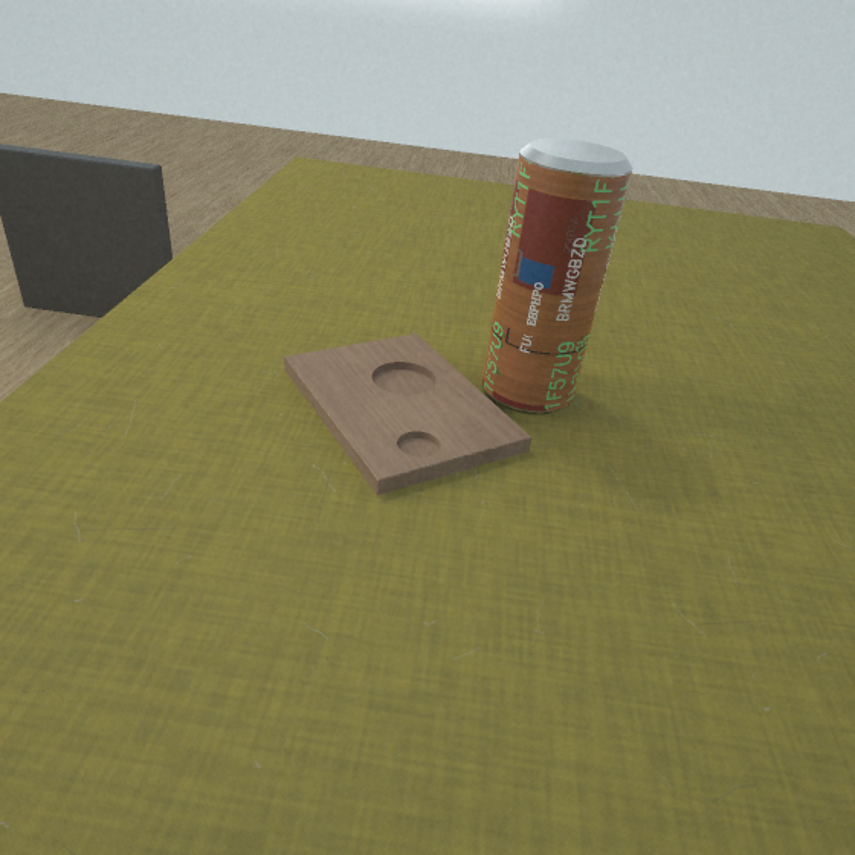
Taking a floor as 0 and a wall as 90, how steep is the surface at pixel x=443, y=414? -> 0°
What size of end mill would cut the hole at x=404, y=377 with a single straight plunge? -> 1.4 inches
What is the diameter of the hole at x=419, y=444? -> 0.8 inches
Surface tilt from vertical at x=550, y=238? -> 0°
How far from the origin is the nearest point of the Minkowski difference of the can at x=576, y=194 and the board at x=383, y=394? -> 0.3 inches
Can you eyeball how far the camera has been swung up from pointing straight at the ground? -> 55°
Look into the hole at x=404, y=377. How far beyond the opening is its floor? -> 0.2 inches
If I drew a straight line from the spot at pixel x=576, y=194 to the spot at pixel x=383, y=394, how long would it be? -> 5.4 inches
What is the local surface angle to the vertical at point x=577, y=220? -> 0°
